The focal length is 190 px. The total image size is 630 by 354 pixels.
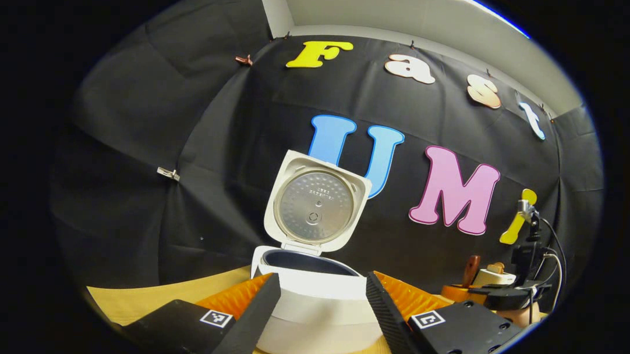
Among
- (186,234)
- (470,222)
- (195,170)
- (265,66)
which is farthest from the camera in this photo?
(265,66)

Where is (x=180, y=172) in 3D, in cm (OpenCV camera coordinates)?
(-52.2, -3.3, 58.5)

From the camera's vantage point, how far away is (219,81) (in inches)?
26.90

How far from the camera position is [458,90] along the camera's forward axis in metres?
0.576

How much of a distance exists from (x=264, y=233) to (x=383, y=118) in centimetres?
68.3

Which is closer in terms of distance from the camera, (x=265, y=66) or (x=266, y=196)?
(x=266, y=196)

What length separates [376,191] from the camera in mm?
583

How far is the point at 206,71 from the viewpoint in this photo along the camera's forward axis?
0.591 m

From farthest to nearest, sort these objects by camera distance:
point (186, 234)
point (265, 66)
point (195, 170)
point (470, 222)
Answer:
1. point (265, 66)
2. point (195, 170)
3. point (186, 234)
4. point (470, 222)

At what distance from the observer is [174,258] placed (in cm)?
50.1

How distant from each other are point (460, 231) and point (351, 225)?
0.433 metres

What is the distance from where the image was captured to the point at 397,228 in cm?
56.2

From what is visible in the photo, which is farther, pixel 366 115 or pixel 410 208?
pixel 366 115

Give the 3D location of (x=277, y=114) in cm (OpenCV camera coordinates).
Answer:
(-15.7, -29.7, 72.2)

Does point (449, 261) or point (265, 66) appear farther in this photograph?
point (265, 66)

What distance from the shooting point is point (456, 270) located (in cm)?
48.5

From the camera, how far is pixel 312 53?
2.629 ft

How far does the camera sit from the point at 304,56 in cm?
80.1

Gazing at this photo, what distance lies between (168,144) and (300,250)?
2.051ft

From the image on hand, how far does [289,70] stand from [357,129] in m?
0.517

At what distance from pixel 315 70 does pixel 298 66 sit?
0.312 ft

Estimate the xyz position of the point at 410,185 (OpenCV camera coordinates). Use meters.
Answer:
(0.320, 0.026, 0.565)
